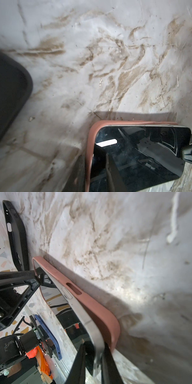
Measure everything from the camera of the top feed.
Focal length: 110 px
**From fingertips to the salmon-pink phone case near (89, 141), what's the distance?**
1.9 centimeters

